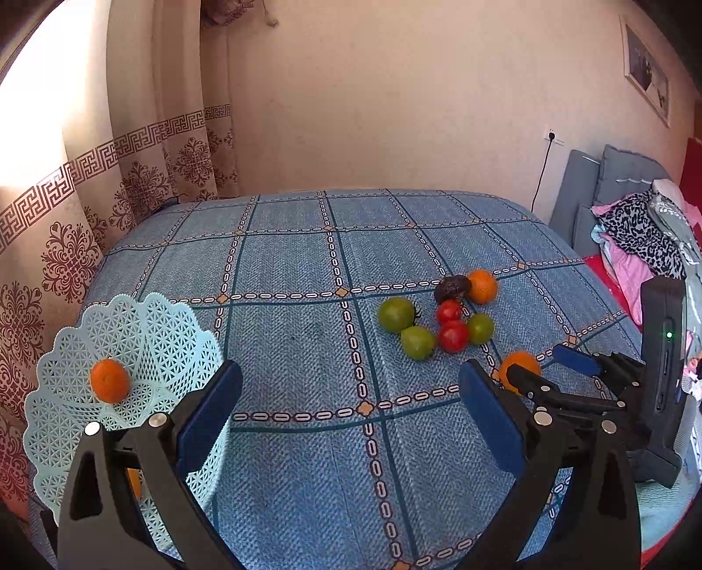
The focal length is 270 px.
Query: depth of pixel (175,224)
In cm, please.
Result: 37.9 centimetres
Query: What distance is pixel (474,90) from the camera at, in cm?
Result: 81.7 centimetres
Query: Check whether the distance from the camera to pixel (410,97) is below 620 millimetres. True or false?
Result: false
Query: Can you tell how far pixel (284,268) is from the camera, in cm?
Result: 30.3 centimetres
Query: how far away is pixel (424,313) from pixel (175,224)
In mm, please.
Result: 406 millimetres
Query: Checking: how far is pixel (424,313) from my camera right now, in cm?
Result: 26.7 centimetres
